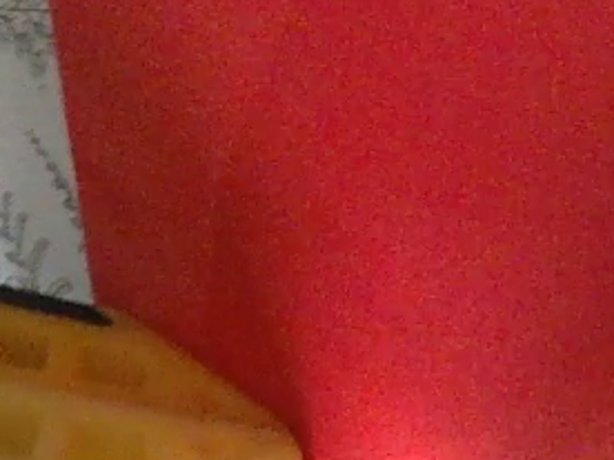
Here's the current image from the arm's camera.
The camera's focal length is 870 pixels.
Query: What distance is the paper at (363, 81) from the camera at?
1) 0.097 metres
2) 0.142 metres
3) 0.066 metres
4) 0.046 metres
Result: 1)
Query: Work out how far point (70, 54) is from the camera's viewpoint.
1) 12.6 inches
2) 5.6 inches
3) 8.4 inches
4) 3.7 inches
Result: 2)
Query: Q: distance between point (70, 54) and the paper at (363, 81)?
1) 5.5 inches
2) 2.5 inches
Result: 2)
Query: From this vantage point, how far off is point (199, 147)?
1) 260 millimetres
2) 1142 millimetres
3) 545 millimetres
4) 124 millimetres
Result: 4)
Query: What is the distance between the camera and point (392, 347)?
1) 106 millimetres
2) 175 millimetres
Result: 1)
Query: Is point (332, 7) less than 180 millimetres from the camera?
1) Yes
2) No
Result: 1)
